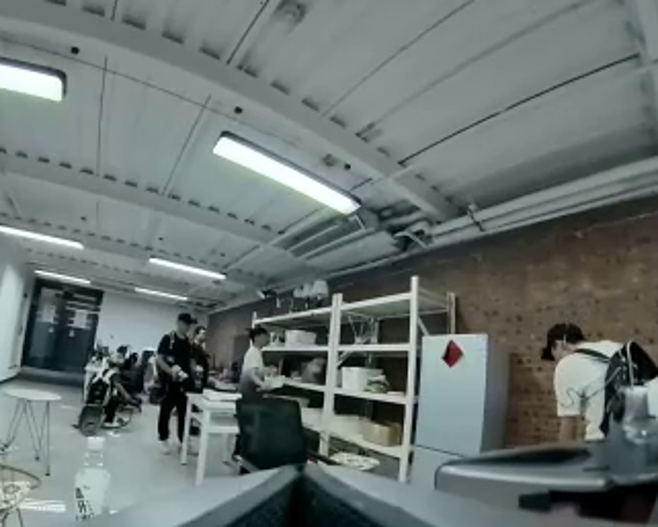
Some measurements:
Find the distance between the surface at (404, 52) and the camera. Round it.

1.7 m

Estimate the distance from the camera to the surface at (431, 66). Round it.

1.8 m

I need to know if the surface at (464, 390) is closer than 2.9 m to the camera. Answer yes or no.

yes

